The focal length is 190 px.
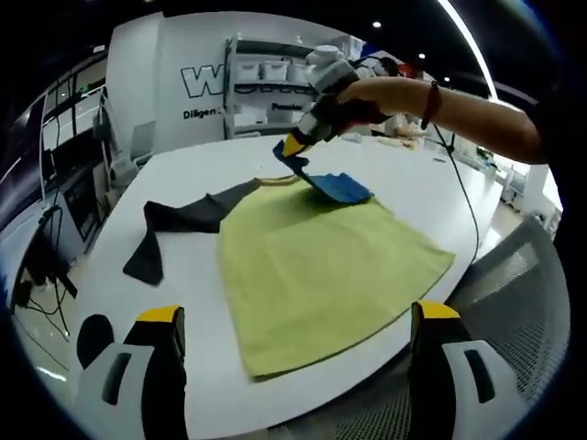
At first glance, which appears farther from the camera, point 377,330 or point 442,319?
point 377,330

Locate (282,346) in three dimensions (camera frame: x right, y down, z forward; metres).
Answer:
(-0.015, 0.126, 0.165)

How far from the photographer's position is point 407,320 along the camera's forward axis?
0.186 m

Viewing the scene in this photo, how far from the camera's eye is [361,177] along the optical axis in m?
0.577

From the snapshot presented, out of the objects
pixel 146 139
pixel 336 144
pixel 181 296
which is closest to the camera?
pixel 181 296

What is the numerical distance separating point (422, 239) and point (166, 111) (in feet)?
9.283

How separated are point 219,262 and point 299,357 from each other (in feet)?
0.551

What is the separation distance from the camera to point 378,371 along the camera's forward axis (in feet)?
0.452

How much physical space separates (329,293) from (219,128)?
2.719m

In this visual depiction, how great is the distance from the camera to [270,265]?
25.7 centimetres

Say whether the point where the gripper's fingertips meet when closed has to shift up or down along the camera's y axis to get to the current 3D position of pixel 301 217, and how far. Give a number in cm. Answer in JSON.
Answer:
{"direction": "up", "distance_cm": 5.4}

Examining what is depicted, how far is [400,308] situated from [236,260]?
23.0 centimetres

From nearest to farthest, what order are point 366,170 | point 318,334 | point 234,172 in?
point 318,334
point 234,172
point 366,170

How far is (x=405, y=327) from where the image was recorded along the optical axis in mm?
178

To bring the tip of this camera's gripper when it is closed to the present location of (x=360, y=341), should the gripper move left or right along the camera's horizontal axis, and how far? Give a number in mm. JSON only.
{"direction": "right", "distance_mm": 70}

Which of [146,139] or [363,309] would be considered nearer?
[363,309]

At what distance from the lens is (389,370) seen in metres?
0.136

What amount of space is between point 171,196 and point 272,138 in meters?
0.766

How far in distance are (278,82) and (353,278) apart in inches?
90.20

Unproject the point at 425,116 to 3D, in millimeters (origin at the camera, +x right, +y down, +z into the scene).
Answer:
(173, -140, 196)

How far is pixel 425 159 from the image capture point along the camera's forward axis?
1004 millimetres

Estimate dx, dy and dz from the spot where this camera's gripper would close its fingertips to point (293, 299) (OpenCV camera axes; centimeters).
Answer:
(-0.3, 4.2, 9.0)

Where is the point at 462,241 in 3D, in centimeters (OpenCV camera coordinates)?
(36.9, 4.9, 31.7)

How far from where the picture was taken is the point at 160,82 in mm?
1526

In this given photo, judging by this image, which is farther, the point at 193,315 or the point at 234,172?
the point at 234,172

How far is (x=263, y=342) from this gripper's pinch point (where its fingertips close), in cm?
9.0

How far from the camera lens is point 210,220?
327 millimetres
